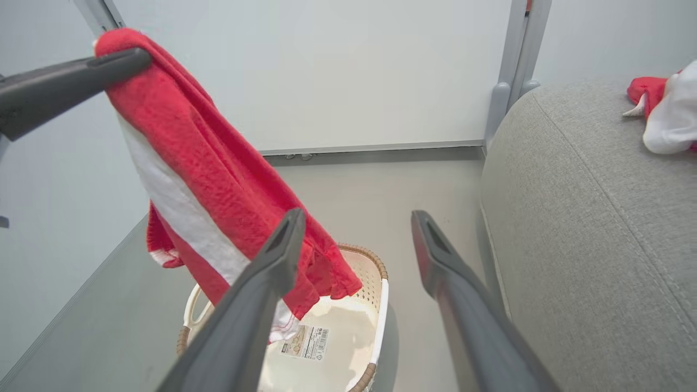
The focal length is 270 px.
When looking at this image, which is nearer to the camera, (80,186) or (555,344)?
(555,344)

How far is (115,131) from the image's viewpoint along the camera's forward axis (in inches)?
25.40

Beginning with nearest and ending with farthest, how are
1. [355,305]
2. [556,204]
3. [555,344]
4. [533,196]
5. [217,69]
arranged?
[555,344]
[556,204]
[533,196]
[355,305]
[217,69]

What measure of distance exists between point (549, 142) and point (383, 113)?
1.588 feet

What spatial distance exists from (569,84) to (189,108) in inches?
18.55

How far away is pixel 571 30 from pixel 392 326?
28.30 inches

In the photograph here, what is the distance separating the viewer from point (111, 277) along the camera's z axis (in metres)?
0.711

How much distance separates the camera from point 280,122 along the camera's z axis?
0.821 metres

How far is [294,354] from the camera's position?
18.65 inches

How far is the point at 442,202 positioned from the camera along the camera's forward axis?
703 millimetres

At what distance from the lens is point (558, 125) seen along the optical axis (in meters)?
0.321

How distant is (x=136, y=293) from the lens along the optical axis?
2.148 feet

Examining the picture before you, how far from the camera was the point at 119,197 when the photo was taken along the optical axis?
660 millimetres

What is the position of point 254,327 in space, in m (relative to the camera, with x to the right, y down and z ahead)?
(-0.023, 0.033, 0.066)

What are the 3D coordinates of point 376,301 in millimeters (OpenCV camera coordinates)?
(49, 182, 456)

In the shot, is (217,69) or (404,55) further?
(217,69)

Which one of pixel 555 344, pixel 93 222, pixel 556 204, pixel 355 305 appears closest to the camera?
pixel 555 344

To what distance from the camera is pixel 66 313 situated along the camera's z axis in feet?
2.093

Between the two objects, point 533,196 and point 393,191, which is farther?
point 393,191

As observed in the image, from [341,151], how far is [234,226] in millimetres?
701

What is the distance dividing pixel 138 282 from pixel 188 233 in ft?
2.297

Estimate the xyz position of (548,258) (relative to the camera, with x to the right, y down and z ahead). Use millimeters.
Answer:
(206, 65, 269)

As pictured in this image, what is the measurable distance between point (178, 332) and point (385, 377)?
43.8 cm
